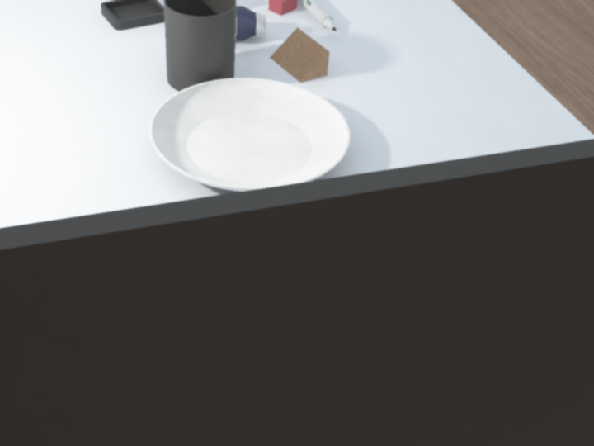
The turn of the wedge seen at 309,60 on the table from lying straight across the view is 56°.
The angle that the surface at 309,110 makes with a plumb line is 62°.
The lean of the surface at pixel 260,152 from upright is 90°.
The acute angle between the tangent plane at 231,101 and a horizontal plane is 24°.
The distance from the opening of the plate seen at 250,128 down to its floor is 2.2 cm.
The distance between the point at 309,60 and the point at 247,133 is 16.1 cm.
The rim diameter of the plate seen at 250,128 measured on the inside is 20.9 cm.
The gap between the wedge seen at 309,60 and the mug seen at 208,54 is 6.2 cm.
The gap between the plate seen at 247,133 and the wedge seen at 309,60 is 5.4 cm.
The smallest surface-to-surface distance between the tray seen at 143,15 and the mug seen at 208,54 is 8.4 cm.
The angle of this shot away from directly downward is 51°.
